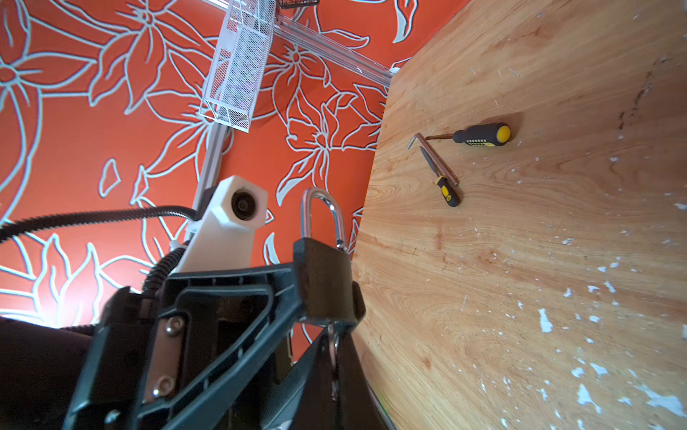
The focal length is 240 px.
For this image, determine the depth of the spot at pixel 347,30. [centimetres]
Roughly 64.4 cm.
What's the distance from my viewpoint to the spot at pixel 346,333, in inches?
Somewhere near 3.6 in.
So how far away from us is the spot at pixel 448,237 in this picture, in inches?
The camera is 14.6 in from the spot at pixel 448,237.
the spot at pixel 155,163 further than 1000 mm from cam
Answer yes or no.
No.
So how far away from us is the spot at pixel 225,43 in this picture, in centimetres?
51.8 cm from the camera.
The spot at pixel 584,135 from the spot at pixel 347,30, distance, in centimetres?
59.5 cm or so.
